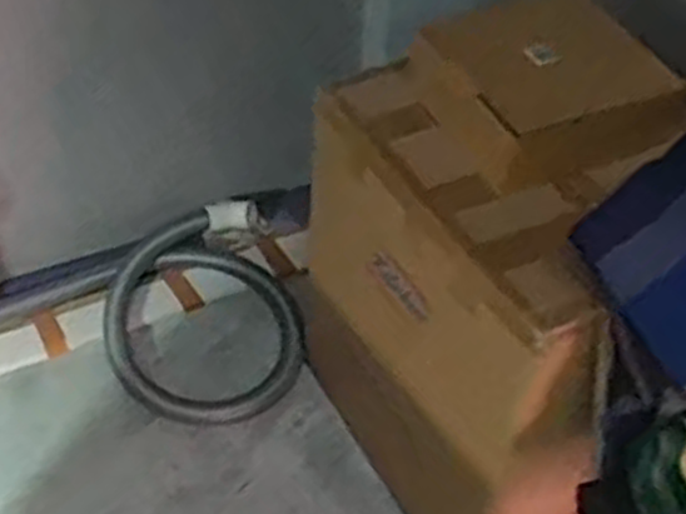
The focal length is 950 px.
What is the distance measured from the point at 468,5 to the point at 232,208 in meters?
0.645

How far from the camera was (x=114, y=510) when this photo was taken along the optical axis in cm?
155.1

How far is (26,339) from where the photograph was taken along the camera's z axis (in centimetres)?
183.8

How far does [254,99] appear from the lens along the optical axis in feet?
6.631

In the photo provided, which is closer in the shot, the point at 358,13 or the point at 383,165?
the point at 383,165

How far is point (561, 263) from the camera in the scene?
113.4cm

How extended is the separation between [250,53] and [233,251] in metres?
0.408

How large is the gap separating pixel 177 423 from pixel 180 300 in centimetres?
31.1

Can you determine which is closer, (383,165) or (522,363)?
(522,363)

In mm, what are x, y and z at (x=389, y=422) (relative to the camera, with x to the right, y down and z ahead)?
(74, 272, 1578)

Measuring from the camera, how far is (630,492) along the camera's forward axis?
1.155 meters

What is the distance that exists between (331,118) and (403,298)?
12.10 inches

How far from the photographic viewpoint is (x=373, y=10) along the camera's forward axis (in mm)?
1860

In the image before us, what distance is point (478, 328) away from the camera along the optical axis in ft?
4.080

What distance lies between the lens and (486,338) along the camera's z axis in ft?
4.069

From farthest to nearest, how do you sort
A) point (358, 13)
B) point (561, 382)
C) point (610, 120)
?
point (358, 13) → point (610, 120) → point (561, 382)

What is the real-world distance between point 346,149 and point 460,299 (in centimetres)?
32.3

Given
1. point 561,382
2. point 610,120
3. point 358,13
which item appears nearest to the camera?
point 561,382

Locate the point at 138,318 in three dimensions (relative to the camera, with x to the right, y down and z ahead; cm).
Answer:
(-42.6, 12.8, 194.9)

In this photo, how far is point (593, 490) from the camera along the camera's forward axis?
1162mm

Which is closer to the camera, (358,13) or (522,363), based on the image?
(522,363)

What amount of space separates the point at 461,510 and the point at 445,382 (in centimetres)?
34.6

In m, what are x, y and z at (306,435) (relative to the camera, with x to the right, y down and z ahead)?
(-0.069, 0.331, 1.751)
